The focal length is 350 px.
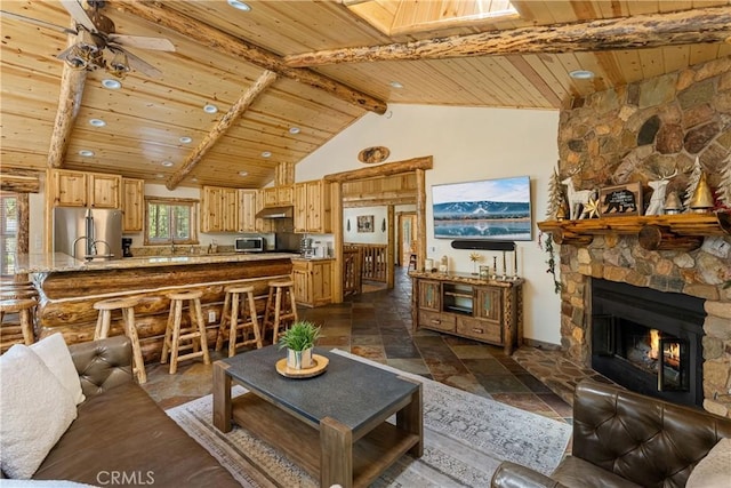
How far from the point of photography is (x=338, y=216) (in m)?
6.71

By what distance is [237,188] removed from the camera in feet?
26.8

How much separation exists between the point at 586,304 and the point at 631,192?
4.09 feet

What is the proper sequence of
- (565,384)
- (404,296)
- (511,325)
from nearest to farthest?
(565,384) < (511,325) < (404,296)

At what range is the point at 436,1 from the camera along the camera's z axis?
9.11 feet

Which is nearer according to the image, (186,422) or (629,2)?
(629,2)

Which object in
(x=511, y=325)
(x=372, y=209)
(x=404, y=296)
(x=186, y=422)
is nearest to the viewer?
(x=186, y=422)

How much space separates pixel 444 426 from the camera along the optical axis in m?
2.53

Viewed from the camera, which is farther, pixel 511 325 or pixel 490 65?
pixel 511 325

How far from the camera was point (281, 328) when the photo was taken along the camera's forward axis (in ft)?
15.9

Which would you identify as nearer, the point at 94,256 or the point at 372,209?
the point at 94,256

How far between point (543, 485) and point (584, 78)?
3269mm

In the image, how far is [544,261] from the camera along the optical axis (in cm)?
418

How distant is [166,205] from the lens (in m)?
7.48

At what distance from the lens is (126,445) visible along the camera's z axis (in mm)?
1597

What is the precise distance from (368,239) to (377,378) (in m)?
9.91

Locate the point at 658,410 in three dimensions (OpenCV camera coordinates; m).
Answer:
(1.26, 0.72, 1.50)

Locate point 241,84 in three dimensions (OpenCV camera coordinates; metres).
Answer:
(-1.69, -2.18, 4.77)

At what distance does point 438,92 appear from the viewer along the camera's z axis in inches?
176

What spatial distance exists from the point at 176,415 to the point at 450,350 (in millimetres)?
2839

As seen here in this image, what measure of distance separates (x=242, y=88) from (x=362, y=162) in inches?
88.2

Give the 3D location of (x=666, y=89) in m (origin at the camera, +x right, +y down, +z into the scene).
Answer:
(2.44, -1.25, 2.83)

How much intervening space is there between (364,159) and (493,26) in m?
3.67
